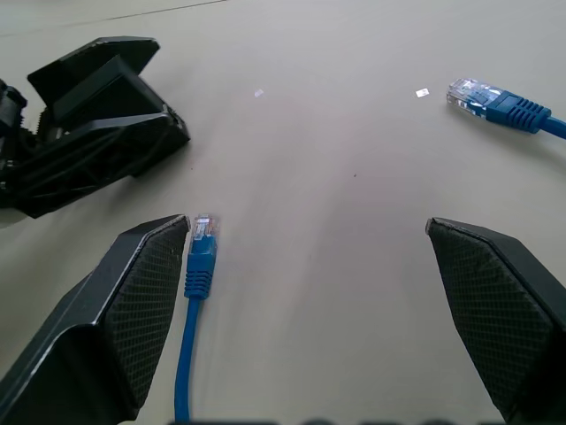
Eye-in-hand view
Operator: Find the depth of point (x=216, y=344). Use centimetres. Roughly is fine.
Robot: roughly 14 cm
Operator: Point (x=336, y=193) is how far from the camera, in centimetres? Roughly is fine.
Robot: roughly 16 cm
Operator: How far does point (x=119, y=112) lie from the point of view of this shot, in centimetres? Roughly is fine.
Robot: roughly 17 cm
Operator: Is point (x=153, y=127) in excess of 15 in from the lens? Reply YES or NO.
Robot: NO
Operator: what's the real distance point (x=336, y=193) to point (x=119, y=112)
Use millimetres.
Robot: roughly 115 mm
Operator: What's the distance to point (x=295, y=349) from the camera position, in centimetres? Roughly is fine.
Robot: roughly 13 cm
